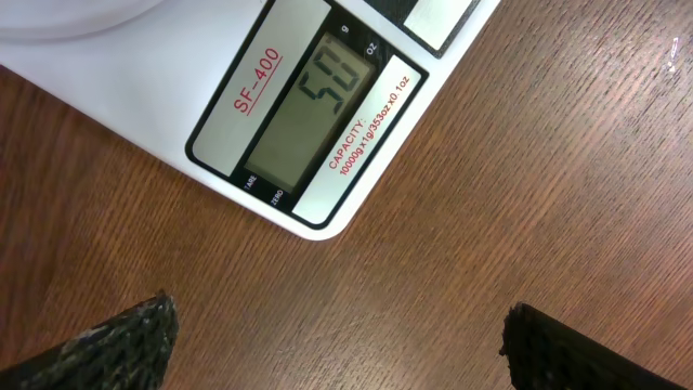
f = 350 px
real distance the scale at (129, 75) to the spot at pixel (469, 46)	111mm.
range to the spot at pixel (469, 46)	120mm.
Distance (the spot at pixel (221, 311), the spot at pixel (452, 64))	137mm.
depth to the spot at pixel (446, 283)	155mm.
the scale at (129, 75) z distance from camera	109mm.
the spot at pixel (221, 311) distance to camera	154mm.
